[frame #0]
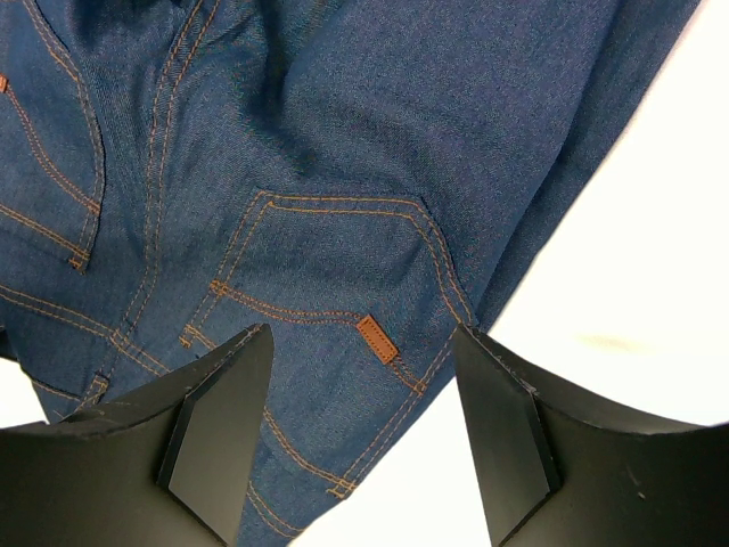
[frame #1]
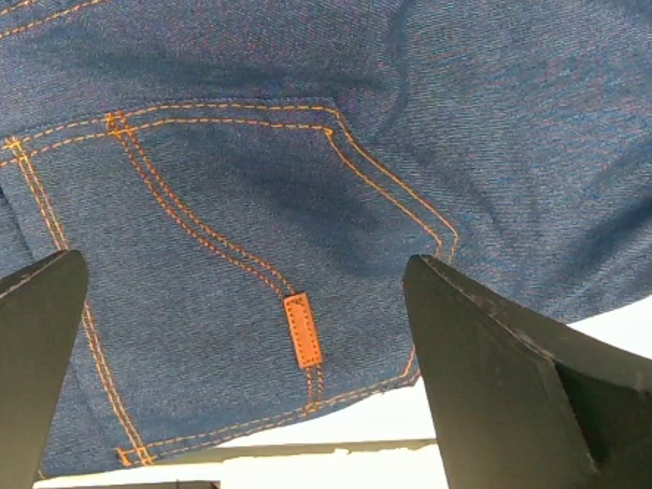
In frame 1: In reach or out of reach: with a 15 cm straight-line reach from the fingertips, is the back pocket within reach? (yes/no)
yes
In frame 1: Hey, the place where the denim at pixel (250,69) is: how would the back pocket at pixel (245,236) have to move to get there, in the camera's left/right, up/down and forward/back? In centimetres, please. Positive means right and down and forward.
(+0.3, -6.3, -2.1)
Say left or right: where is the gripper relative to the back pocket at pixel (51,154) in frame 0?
right
